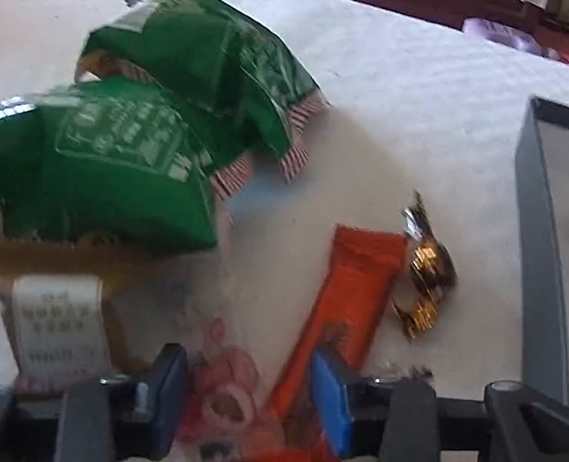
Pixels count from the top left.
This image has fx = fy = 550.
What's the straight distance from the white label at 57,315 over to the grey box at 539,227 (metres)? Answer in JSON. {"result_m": 0.196}
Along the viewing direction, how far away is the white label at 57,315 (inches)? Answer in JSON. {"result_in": 6.4}
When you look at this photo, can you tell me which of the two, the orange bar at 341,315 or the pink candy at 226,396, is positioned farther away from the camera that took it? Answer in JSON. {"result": "orange bar"}
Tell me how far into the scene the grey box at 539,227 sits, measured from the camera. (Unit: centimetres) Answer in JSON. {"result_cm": 22.1}
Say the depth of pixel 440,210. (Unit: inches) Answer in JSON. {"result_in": 10.8}
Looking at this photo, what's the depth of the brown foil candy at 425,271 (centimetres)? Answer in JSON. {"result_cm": 21.8}
